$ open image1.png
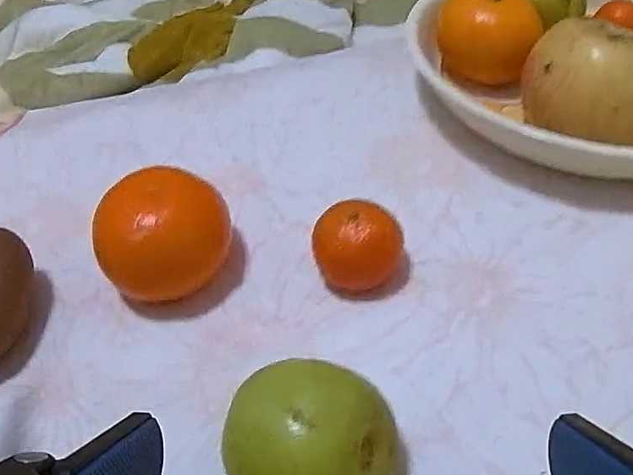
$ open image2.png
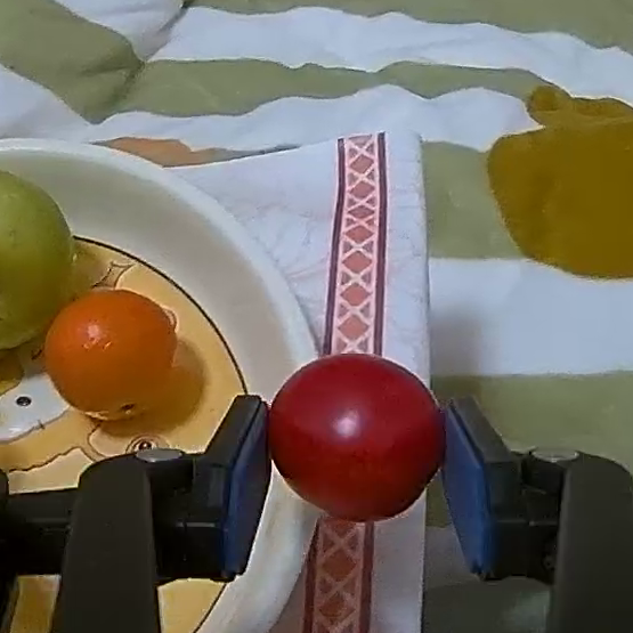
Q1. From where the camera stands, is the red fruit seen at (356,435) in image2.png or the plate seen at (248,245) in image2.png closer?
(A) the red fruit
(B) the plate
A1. (A)

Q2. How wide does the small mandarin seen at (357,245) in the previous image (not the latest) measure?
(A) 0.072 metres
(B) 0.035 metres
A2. (B)

